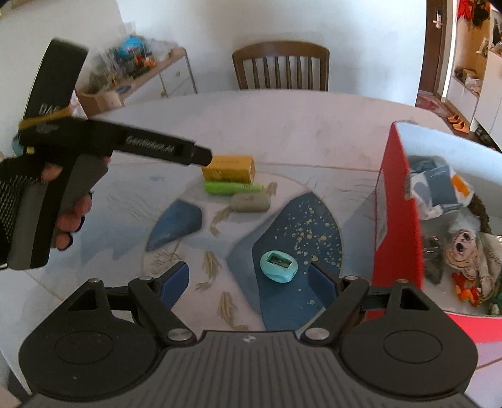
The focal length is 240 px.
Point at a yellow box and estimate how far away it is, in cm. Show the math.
Location: (236, 169)
Endpoints: (228, 155), (228, 181)
Apparent span = 181 − 155 = 26 px
Real span ≈ 3.7 cm
Depth = focal length × real span ÷ apparent span = 240 × 3.7 ÷ 26 = 34.2 cm
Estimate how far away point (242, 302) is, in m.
0.225
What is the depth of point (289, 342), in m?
0.053
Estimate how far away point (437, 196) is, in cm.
19.8
